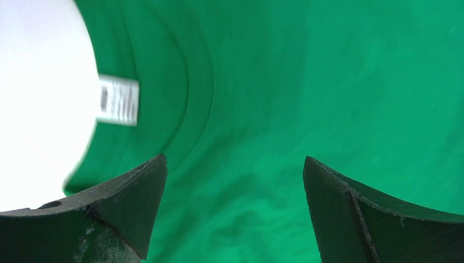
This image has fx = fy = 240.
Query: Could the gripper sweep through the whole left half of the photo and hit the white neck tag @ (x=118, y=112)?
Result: yes
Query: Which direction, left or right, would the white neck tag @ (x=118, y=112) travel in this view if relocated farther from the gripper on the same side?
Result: left
